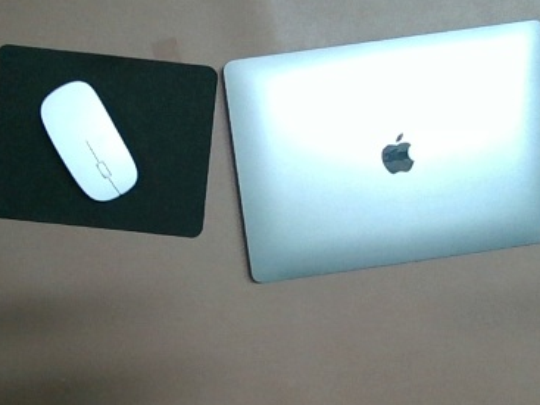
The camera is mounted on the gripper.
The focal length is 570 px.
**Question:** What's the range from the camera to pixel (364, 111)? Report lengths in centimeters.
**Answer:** Approx. 55.3 cm

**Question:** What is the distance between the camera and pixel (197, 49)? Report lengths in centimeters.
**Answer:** Approx. 54.2 cm

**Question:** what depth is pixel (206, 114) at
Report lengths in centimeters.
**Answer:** Approx. 54.4 cm

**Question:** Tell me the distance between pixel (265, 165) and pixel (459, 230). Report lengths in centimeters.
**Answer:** Approx. 20.0 cm

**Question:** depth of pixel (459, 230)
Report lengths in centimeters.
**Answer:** Approx. 56.7 cm

